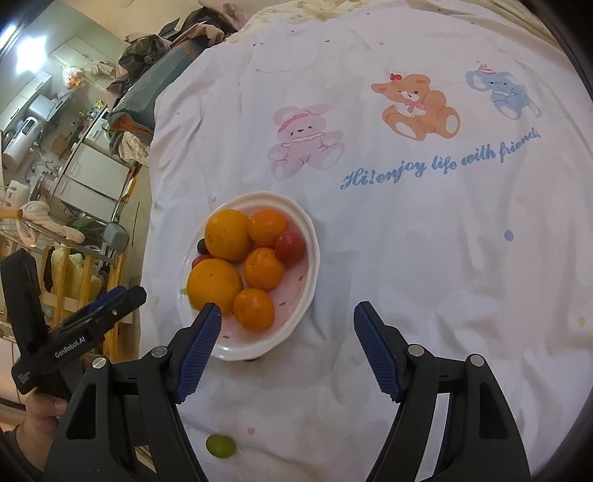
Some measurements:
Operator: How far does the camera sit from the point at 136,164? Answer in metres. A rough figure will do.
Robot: 2.11 metres
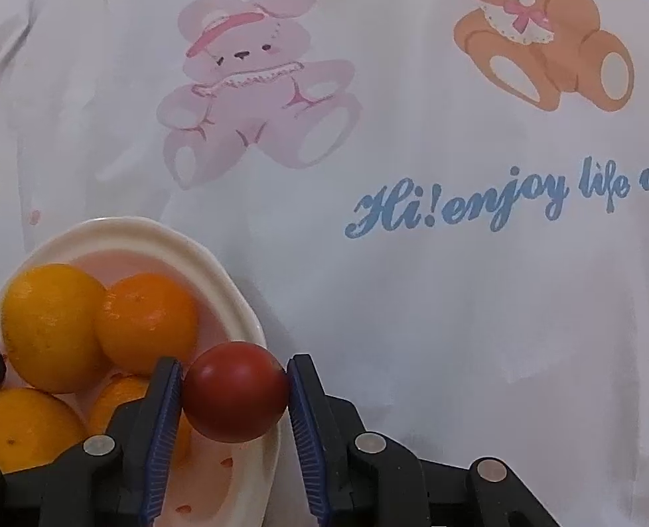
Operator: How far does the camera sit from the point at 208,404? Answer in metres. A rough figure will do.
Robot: 0.10 metres
